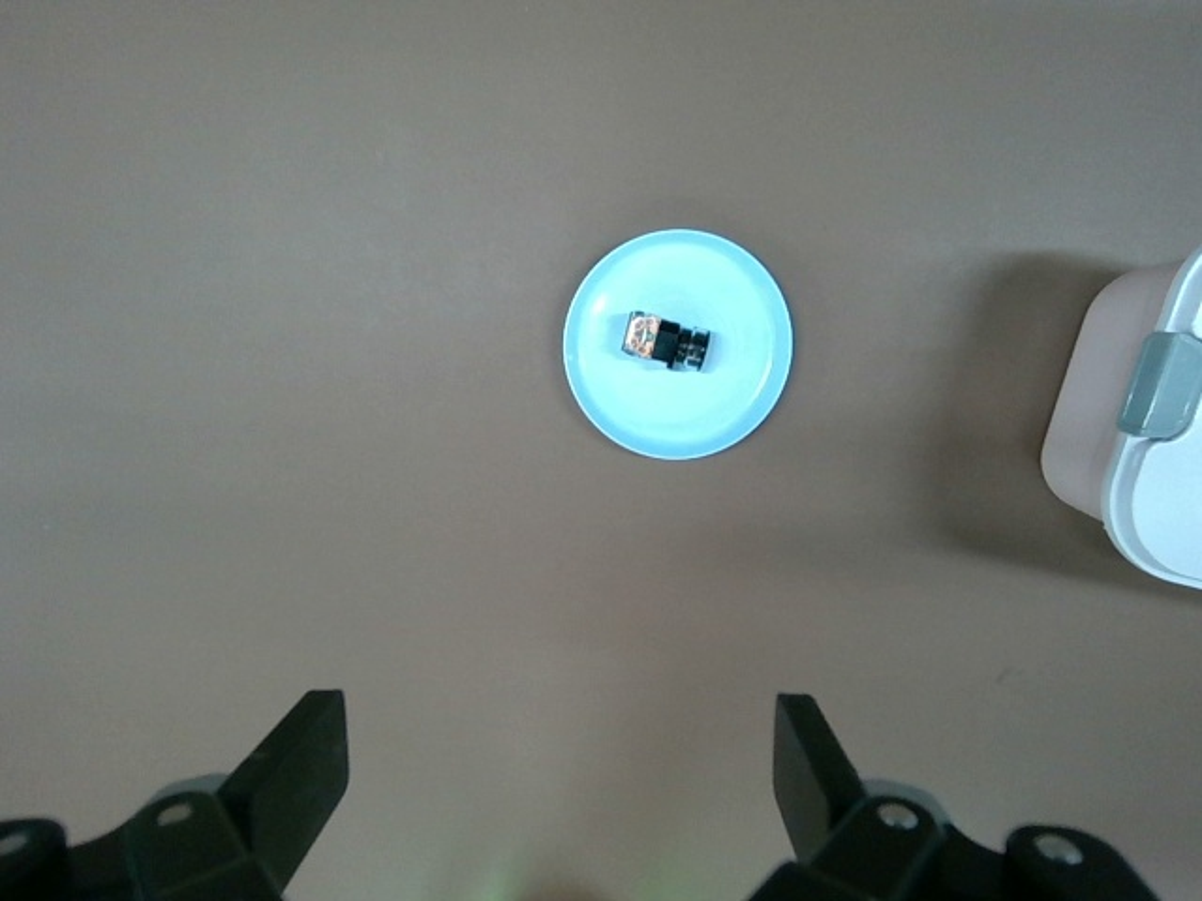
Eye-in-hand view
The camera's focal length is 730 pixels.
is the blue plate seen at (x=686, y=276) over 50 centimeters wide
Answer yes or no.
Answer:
No.
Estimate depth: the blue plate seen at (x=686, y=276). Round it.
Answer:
Roughly 60 centimeters.
